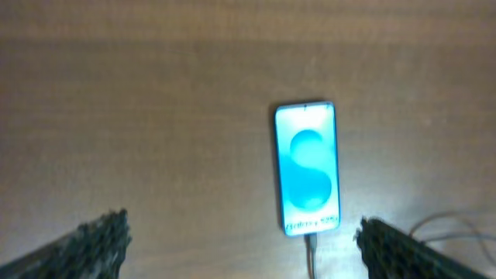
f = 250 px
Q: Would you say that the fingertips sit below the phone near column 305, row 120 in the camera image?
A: Yes.
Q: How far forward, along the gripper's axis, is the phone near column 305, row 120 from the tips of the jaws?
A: 203 millimeters.
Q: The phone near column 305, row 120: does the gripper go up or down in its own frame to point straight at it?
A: Down.
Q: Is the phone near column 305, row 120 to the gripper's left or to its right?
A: Right.
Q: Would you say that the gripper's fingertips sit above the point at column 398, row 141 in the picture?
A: No.
